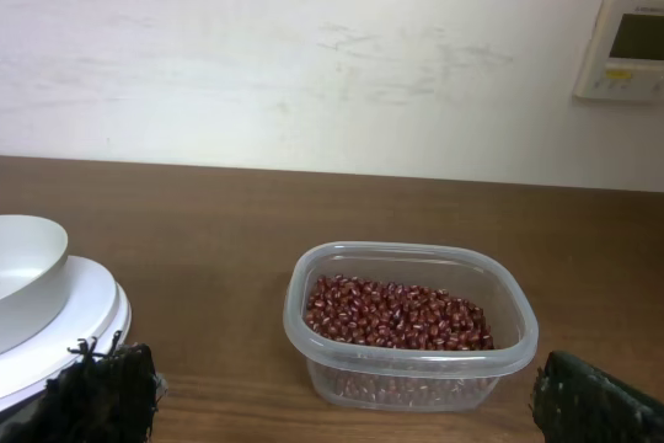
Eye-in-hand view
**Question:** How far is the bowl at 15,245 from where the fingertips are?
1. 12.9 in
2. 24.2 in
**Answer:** 1. 12.9 in

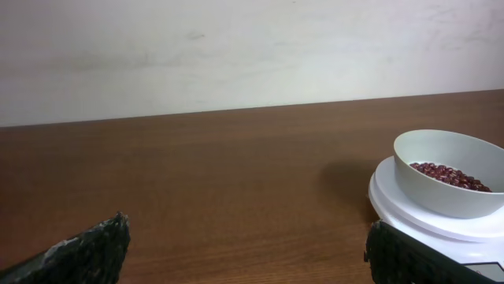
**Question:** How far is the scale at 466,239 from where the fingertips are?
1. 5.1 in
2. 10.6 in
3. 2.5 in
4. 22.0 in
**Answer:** 2. 10.6 in

